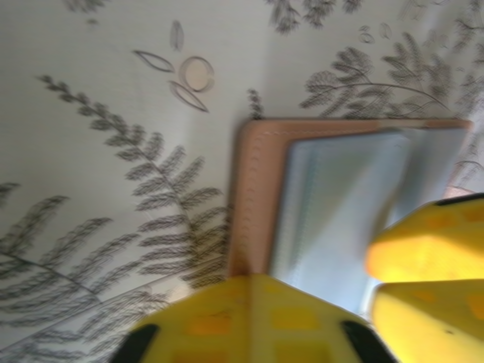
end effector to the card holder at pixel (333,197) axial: 1.7 centimetres
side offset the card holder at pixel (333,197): 2.8 centimetres to the right
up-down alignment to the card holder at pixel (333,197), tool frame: 2.4 centimetres up
